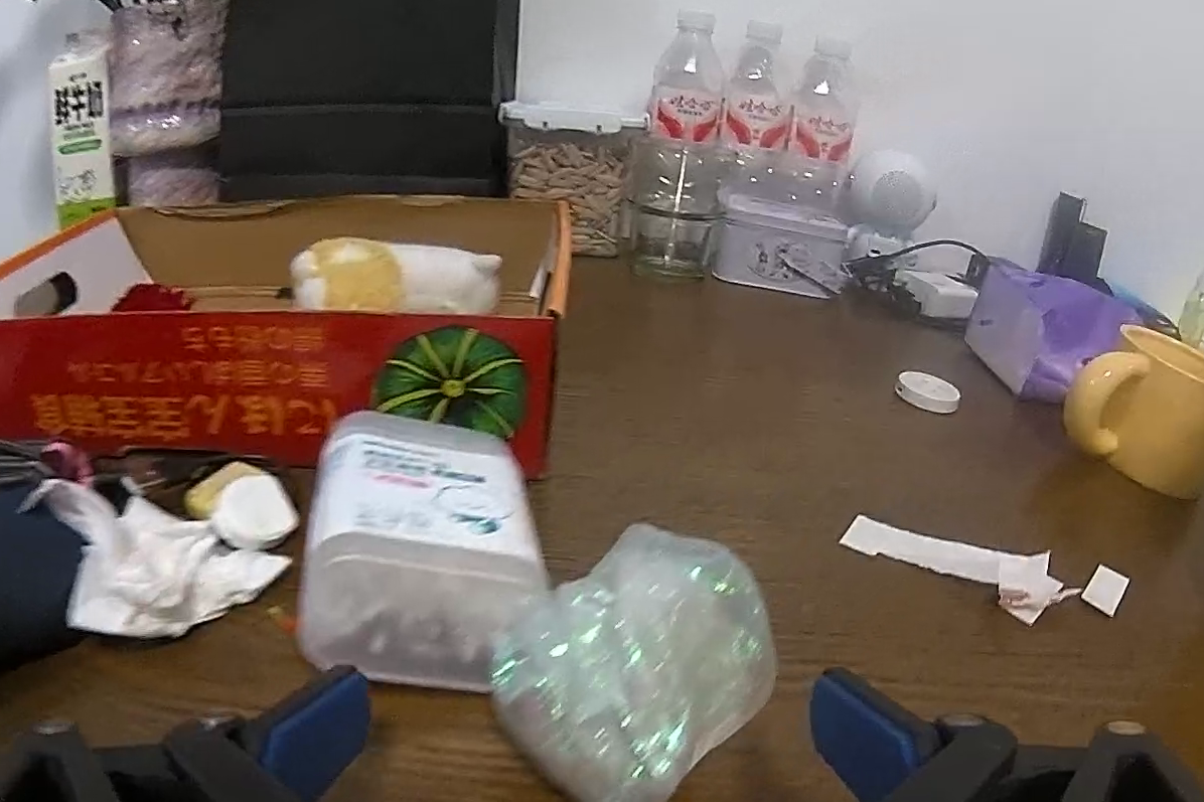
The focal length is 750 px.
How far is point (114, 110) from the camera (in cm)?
53.0
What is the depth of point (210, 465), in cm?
27.6
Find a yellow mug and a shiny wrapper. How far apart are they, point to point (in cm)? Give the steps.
Yellow mug: at (1158, 417), depth ≈ 35.0 cm
Shiny wrapper: at (644, 678), depth ≈ 15.5 cm
Difference in the image plane ≈ 33.5 cm
Depth difference = 35.0 - 15.5 = 19.5 cm
Distance = √(difference in the image plane² + depth difference²) = √(33.5² + 19.5²) = 38.8 cm
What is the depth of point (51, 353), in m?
0.26
